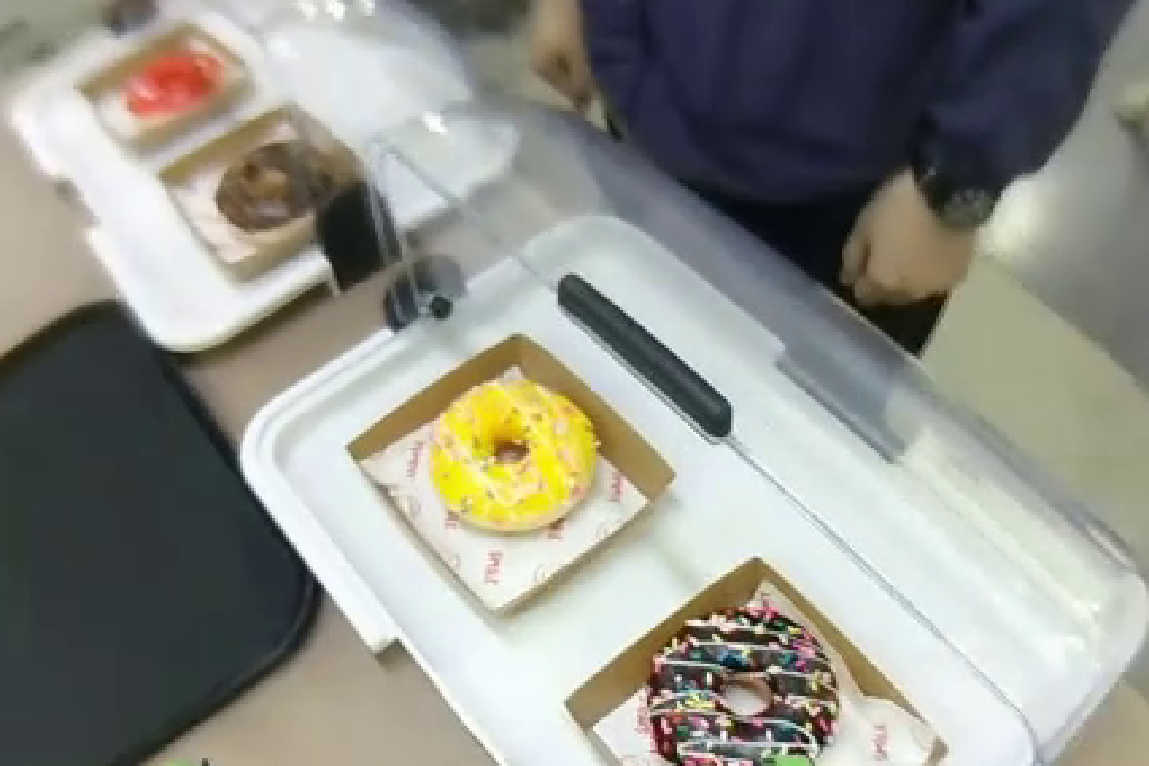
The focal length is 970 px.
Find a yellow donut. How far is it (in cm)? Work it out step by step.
Pixel: (513, 449)
Edge pixels: (432, 436), (592, 476)
Size in pixels = √((592 - 432)² + (476 - 436)²) = 165 px
True size ≈ 9.3 cm
Depth = focal length · true size / size in pixels = 970 · 9.3 / 165 = 54.7 cm
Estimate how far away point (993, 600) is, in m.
0.507
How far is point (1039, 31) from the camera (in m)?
0.509
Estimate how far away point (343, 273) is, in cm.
66.0
